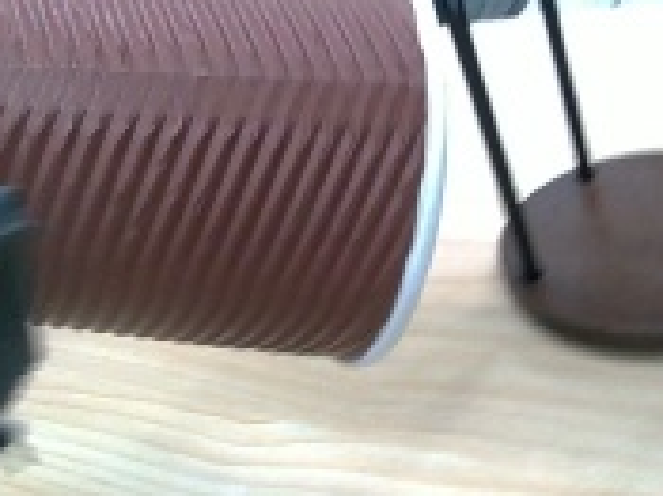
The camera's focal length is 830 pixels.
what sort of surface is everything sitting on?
light wood with visible grain
How much further from the lens than the point at (308, 145) is the point at (649, 77) in centimetres?
27.5 centimeters.
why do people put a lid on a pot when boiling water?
it traps the heat so the water boils faster.
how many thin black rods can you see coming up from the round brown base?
two
From the cup @ (92, 168), how far is the point at (308, 145) in centimetres?
3.8 centimeters.
Find which of the point at (282, 463) and the cup @ (92, 168) lies farther from the camera.
The point at (282, 463).
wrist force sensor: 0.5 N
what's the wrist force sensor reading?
0.5 N
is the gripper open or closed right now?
i can't tell for sure, since not enough of the gripper is in view.
So how far away from us is the point at (9, 338) in this picture in centimetres?
8.1 centimeters.
